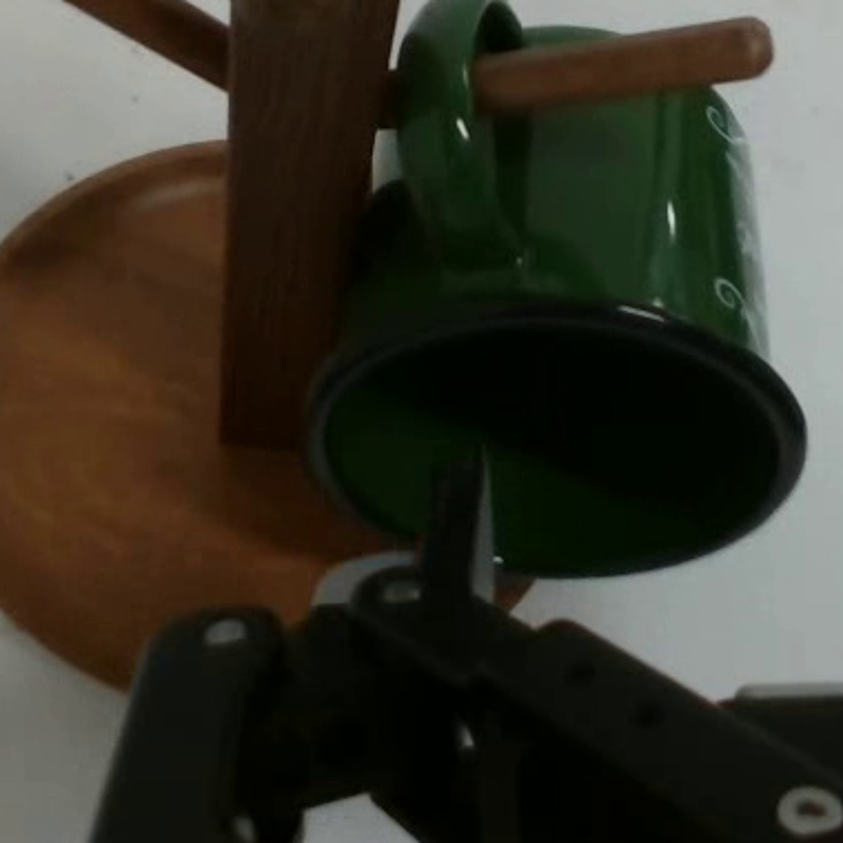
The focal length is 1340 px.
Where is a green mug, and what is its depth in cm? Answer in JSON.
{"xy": [553, 298], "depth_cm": 20.6}
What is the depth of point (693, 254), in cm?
22.3
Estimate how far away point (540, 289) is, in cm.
20.7
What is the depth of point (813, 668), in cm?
33.1
